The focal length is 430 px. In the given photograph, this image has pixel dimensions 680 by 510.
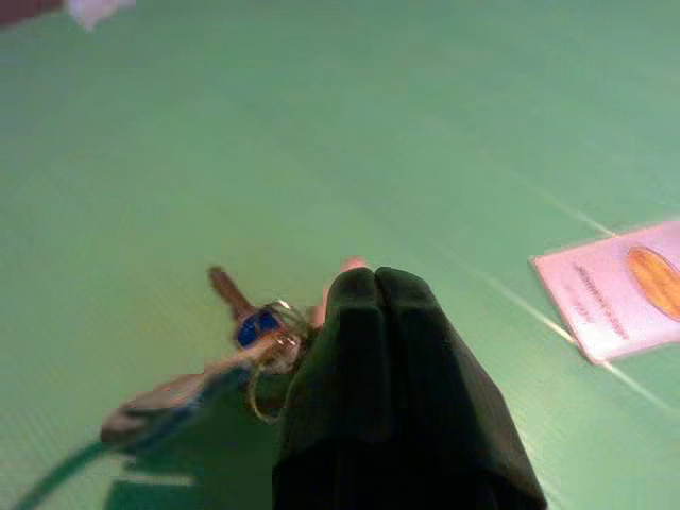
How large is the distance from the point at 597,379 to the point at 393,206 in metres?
0.118

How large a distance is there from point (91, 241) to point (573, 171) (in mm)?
256

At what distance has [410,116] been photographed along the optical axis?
26.1 cm

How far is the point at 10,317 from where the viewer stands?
19.3 cm

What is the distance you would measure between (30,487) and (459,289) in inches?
7.21

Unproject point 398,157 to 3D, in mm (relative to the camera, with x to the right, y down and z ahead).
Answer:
(30, -54, 241)

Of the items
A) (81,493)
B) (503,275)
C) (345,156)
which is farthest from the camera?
(345,156)

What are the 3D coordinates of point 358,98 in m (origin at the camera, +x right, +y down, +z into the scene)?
(0.008, -0.098, 0.270)

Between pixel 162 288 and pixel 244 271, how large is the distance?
39 millimetres

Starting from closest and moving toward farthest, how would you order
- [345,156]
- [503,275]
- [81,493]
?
[81,493] → [503,275] → [345,156]

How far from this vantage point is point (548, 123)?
25.8cm

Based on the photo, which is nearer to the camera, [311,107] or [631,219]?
[631,219]

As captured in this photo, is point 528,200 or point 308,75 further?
point 308,75

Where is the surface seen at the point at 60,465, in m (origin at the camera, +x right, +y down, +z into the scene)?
(-0.107, 0.079, 0.159)

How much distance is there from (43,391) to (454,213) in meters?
0.200

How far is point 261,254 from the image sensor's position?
204 mm

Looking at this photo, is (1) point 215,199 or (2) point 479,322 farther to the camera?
(1) point 215,199

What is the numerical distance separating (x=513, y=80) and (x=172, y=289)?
24.4cm

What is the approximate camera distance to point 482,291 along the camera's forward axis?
192 millimetres

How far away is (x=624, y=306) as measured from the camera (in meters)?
0.189

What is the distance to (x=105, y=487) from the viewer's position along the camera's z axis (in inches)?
6.01

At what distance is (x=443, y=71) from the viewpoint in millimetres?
285

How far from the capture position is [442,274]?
19.7 cm
